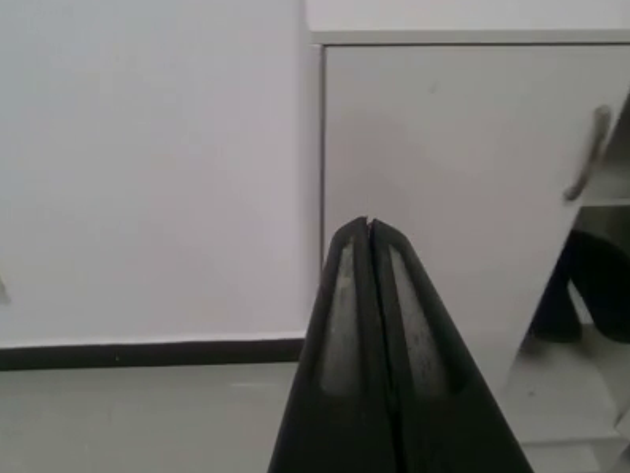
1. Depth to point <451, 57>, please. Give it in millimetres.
Depth: 422 mm.
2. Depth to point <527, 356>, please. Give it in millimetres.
Depth: 1009 mm.
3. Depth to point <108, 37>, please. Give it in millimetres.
Depth: 716 mm.
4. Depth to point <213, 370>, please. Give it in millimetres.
Depth: 1168 mm.
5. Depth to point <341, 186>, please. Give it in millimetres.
Depth: 496 mm.
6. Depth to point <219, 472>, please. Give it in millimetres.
Depth: 1008 mm.
